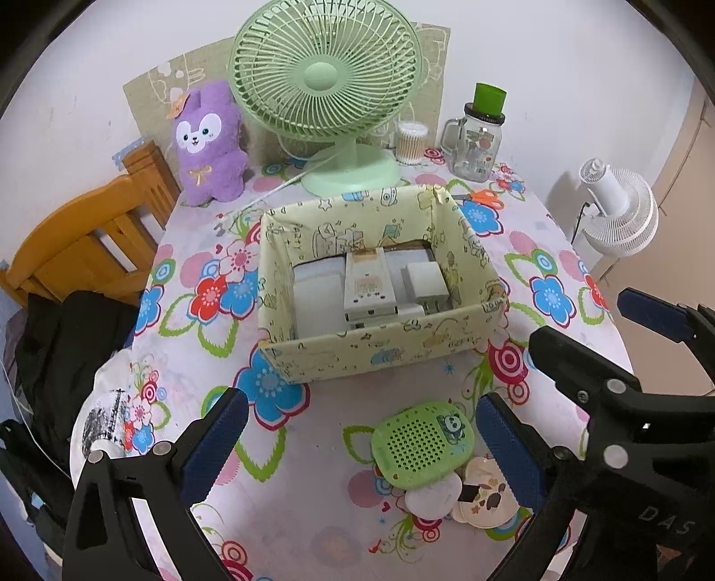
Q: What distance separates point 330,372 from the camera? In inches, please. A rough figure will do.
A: 10 inches
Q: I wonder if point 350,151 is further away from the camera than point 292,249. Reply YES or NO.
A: YES
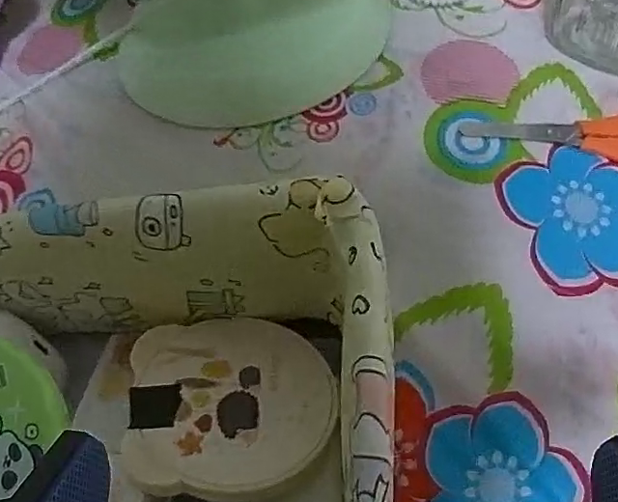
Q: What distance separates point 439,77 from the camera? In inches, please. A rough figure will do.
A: 13 inches
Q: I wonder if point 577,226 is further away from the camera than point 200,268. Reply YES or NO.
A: YES
